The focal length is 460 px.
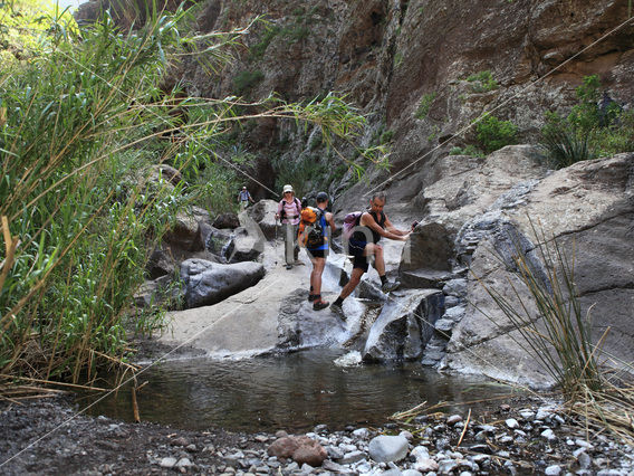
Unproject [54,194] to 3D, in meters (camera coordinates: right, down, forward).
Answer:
(-1.85, -0.30, 3.30)

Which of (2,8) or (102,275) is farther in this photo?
(102,275)

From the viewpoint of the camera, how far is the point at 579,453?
246cm

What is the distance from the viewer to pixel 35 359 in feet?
12.4

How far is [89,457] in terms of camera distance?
254 cm

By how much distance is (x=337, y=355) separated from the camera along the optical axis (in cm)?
565

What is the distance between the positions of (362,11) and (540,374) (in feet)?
59.2

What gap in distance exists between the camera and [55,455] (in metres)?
2.54

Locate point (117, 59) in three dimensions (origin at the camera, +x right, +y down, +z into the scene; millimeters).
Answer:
(-1263, -1129, 2960)

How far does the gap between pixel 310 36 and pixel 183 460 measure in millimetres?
24482

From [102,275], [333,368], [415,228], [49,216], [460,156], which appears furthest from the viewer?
[460,156]

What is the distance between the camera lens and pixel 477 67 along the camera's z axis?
37.9 feet

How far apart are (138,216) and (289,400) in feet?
8.07

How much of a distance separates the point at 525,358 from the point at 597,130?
5.55 metres

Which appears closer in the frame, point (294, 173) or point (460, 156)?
point (460, 156)

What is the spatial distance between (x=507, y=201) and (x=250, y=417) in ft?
14.7

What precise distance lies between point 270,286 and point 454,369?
12.3 feet

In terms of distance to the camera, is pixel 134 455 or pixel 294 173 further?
pixel 294 173

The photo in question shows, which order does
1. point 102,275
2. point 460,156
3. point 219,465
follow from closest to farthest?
point 219,465 < point 102,275 < point 460,156

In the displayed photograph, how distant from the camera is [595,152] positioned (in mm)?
7285

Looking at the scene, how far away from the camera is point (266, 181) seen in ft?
75.9

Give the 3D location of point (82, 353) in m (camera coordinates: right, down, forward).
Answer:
(-1.99, 0.98, 3.96)

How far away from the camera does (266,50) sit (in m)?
25.2
